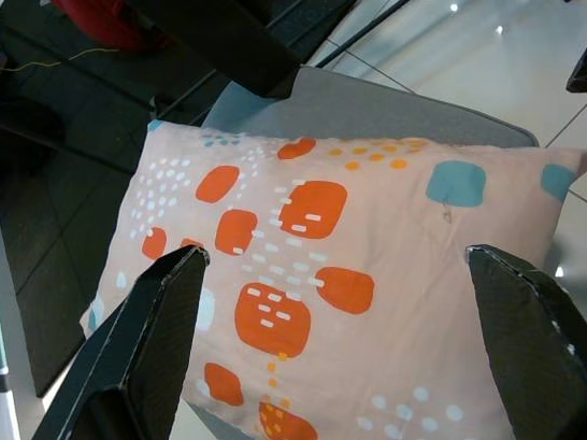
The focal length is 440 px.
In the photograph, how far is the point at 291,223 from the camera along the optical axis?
0.43m

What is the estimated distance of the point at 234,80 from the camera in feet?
2.22

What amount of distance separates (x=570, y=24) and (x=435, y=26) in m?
0.30

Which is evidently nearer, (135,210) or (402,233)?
(402,233)

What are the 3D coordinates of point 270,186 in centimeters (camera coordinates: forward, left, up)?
(47.0, 2.5, 3.6)

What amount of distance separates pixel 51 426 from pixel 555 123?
1.00 metres

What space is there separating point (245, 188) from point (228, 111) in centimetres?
32.3

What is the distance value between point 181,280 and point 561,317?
0.07m

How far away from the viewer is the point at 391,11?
109.3 centimetres

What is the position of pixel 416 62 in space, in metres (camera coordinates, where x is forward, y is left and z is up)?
(1.072, -0.305, 0.390)

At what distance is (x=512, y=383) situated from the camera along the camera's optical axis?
91 mm

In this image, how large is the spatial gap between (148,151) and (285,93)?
23.3cm

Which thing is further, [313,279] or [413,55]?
[413,55]

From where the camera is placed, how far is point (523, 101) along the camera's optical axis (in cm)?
90.2

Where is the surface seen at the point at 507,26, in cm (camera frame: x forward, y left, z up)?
(96.3, -48.3, 43.6)

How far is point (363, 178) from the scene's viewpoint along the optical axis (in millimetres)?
424

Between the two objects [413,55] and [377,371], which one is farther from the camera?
[413,55]

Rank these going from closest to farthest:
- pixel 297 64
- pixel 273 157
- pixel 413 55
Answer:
pixel 273 157 < pixel 297 64 < pixel 413 55

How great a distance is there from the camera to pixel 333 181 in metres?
0.43

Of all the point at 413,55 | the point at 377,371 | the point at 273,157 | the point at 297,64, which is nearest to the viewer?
the point at 377,371

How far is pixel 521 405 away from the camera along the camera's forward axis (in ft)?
0.29

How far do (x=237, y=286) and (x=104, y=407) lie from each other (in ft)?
1.23

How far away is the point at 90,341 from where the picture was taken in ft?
0.26
